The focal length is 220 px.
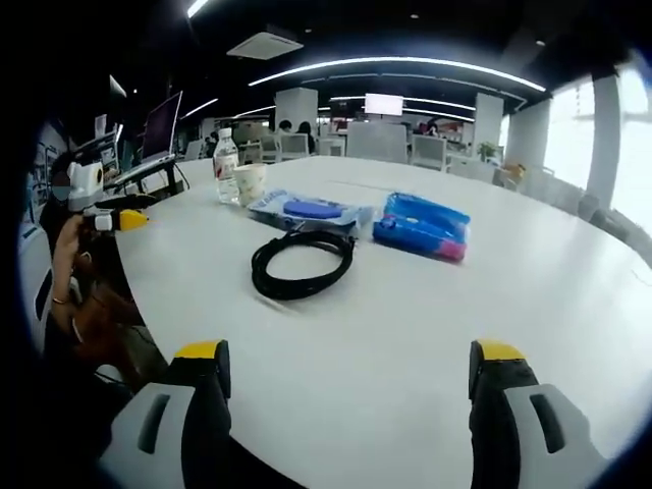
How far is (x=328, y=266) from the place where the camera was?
25.5cm

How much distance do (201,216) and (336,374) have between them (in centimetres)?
42.5

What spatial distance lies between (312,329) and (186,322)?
12.8 cm

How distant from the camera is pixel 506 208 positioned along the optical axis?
53.7 cm

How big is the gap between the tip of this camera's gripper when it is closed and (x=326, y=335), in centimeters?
5.3

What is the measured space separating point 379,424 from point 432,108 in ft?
19.68

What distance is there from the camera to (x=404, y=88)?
418.3 cm

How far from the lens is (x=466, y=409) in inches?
4.10

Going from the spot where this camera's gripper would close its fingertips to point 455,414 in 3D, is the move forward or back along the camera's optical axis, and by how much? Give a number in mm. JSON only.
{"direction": "back", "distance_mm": 25}

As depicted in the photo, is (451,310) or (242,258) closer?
(451,310)

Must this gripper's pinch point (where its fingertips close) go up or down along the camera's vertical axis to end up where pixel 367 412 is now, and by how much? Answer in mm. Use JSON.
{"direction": "down", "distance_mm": 52}

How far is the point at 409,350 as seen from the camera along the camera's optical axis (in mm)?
156

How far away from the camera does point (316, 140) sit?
11.695ft

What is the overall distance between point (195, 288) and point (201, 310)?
0.04 meters

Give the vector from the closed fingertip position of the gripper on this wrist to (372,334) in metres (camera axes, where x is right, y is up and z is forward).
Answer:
(0.011, -0.017, 0.044)

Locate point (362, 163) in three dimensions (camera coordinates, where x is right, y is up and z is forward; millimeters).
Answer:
(79, 405, 976)

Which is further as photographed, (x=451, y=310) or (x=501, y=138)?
(x=501, y=138)

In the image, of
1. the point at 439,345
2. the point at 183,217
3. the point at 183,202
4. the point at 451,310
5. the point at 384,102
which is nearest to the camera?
the point at 439,345

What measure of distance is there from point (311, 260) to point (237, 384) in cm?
17.2

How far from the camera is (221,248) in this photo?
28.2 centimetres

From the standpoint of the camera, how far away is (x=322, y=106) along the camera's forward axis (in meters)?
4.66

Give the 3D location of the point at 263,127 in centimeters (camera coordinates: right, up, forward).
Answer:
(-218.5, 321.1, 481.7)

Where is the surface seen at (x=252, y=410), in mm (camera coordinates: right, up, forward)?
(-63, -109, 106)

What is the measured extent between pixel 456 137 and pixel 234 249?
19.115 ft

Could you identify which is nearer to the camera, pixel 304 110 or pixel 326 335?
pixel 326 335

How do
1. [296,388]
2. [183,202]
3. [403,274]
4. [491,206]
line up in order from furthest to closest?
1. [491,206]
2. [183,202]
3. [403,274]
4. [296,388]

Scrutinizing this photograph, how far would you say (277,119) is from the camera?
457.7 cm
